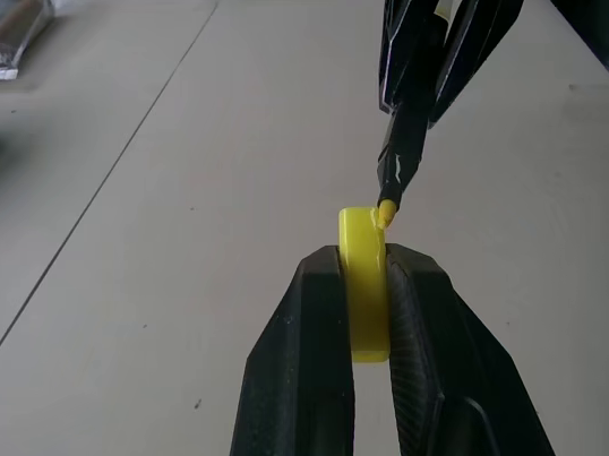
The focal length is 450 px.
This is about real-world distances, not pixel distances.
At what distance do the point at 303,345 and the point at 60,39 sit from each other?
19.75 inches

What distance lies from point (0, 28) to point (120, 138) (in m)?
0.186

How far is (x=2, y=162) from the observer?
30.6cm

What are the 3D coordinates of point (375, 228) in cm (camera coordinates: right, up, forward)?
(1.5, 0.0, 9.6)

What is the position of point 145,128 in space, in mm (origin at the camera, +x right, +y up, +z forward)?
(-116, 73, 329)

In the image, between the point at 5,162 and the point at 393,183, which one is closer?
the point at 393,183

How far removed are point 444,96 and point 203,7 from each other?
46.2cm

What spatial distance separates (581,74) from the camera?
0.354 m

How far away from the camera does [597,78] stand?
348 millimetres

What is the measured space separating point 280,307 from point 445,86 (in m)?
0.077

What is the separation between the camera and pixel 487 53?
11.9 cm

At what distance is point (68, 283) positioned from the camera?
0.740ft

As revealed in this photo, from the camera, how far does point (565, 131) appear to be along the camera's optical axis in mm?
297

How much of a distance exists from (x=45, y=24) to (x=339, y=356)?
0.537 metres

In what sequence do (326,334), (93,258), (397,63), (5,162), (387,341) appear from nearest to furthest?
(326,334)
(387,341)
(397,63)
(93,258)
(5,162)

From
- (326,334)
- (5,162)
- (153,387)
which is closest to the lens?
(326,334)

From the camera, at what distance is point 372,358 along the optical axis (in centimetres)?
8.8

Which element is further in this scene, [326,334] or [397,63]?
[397,63]

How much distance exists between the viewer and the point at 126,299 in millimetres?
216

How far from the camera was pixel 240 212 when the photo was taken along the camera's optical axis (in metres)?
0.254

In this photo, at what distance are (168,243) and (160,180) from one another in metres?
0.059

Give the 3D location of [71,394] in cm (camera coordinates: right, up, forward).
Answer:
(-9.5, -6.8, 18.3)

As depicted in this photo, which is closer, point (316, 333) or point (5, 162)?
point (316, 333)
